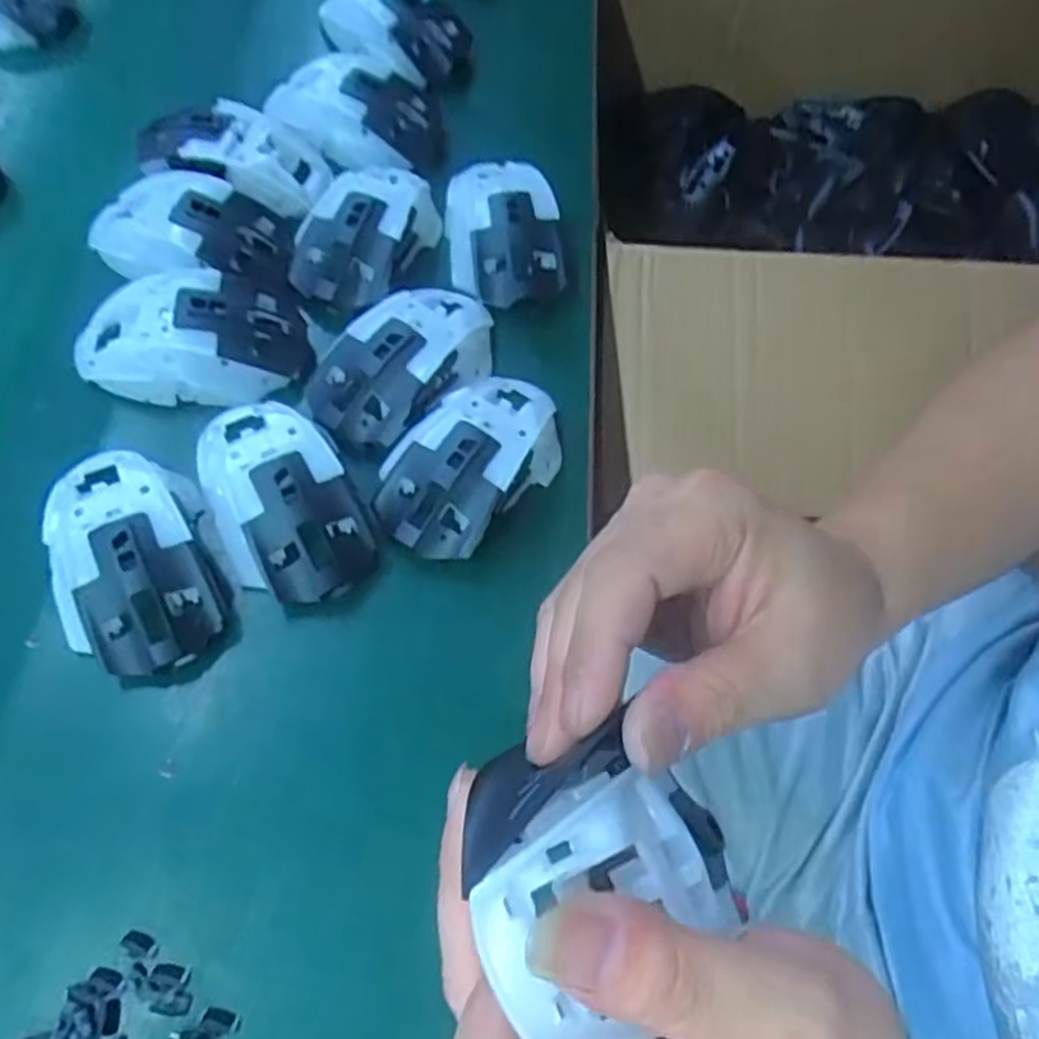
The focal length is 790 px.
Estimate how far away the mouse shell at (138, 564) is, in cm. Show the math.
Opposite edges: (99, 453), (167, 672)
True span ≈ 10.4 cm
Span in pixels = √((167 - 99)² + (672 - 453)²) = 229 px
Distance from the camera = focal length · true span / span in pixels = 790 · 10.4 / 229 = 35.9 cm
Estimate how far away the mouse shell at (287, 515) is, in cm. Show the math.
Opposite edges: (235, 408), (331, 600)
True span ≈ 10.3 cm
Span in pixels = √((331 - 235)² + (600 - 408)²) = 215 px
Distance from the camera = focal length · true span / span in pixels = 790 · 10.3 / 215 = 37.8 cm
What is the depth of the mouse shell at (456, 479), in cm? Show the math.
Opposite edges: (393, 538), (548, 395)
True span ≈ 10.7 cm
Span in pixels = √((548 - 393)² + (538 - 395)²) = 211 px
Distance from the camera = focal length · true span / span in pixels = 790 · 10.7 / 211 = 40.1 cm
